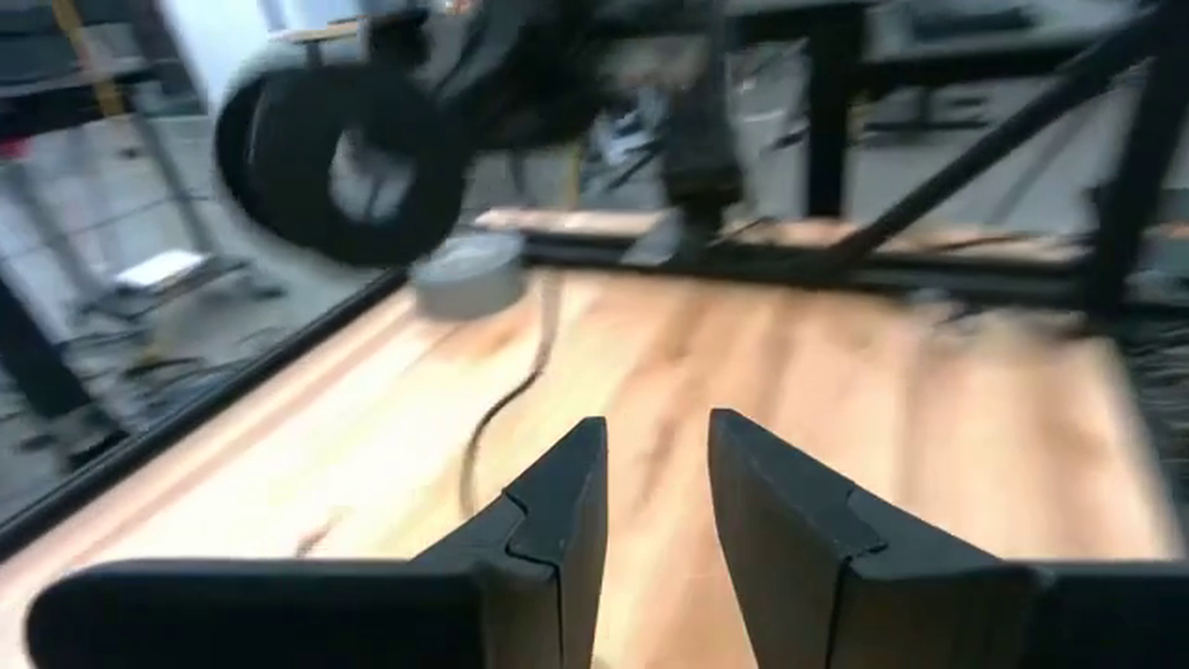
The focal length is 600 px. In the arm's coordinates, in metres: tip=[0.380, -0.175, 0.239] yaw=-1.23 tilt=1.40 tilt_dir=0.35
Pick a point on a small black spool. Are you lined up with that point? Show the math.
Small black spool: at (324, 101)
Where the gripper would land if lowered straight down: below the picture
Error right in the picture ≈ -0.081 m
Error up in the picture ≈ 0.088 m
Picture right, in the arm's axes = (cos(yaw), sin(yaw)) = (cos(-1.23), sin(-1.23)) = (0.334, -0.942)
Picture up, in the arm's axes = (-sin(yaw), cos(yaw)) = (0.942, 0.334)
Move = error right × picture right + error up × picture up = -0.081 × (0.334, -0.942) + 0.088 × (0.942, 0.334) = (0.056, 0.106) m
Goal = tip + move = (0.380, -0.175) + (0.056, 0.106) = (0.436, -0.069) m
Length of the move = √(0.056² + 0.106²) = 0.120 m
Lined up (within 0.02 m)? 0.120 ≥ 0.02, so no
